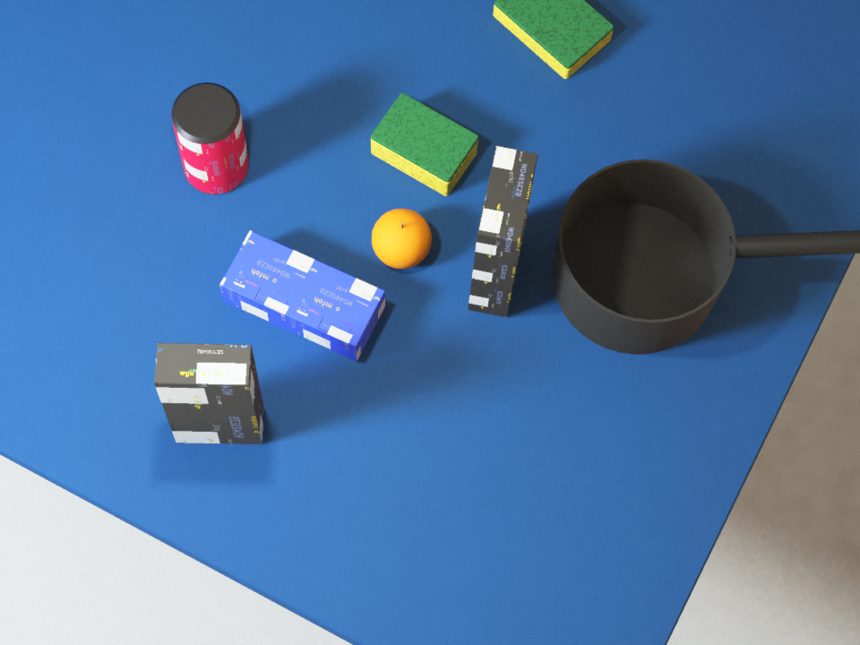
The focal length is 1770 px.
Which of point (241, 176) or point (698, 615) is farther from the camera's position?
point (698, 615)

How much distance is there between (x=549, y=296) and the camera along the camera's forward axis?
1767mm

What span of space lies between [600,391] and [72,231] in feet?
1.813

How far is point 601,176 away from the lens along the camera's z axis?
1.720 meters

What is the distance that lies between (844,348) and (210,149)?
1110 mm

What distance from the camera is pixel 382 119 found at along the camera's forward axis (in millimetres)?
1788

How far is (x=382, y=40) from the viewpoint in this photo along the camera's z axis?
186.5 cm

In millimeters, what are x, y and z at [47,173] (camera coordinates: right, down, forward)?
(-389, -152, 1801)

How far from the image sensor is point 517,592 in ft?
5.442

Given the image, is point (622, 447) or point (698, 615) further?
point (698, 615)

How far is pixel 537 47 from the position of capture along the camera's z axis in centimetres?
184.7

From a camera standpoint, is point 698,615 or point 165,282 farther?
point 698,615

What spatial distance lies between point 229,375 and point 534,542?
1.133ft

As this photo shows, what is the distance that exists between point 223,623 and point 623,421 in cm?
79.1

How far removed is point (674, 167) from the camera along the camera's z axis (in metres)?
1.715

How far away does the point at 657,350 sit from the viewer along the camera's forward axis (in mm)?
1744

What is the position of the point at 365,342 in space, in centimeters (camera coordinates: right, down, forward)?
(-6.3, 2.0, 173.9)
